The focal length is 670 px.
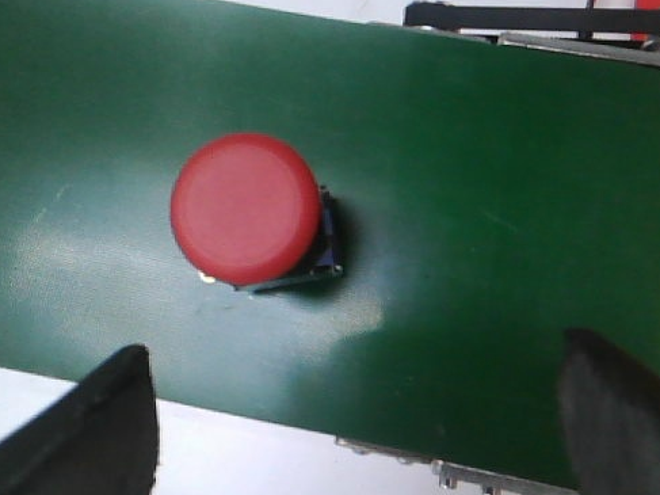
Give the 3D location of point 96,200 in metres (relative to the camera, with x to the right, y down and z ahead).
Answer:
(-0.086, -0.018, 0.249)

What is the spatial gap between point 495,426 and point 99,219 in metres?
0.158

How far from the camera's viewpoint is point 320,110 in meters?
0.246

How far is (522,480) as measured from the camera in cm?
22.4

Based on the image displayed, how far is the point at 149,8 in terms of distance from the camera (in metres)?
0.256

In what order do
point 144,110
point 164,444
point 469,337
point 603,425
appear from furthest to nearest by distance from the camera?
point 164,444
point 144,110
point 469,337
point 603,425

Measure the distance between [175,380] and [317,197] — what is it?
0.103m

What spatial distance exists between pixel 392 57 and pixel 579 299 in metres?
0.110

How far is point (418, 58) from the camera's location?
0.803ft

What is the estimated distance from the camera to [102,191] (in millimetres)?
249

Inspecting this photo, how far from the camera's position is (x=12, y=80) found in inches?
10.14

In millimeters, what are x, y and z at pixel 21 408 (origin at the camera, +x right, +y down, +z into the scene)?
(-140, 73, 315)

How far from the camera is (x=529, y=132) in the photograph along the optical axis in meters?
0.238

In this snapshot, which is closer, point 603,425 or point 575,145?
point 603,425

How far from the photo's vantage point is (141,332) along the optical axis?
0.241m

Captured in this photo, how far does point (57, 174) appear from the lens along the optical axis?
0.251 metres

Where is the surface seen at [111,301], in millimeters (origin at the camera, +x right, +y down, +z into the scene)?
(-78, 19, 243)

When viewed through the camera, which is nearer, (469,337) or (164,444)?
(469,337)

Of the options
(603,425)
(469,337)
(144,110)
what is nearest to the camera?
(603,425)

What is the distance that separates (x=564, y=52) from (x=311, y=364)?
146 mm

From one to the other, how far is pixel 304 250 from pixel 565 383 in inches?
2.99

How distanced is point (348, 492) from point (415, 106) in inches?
6.67
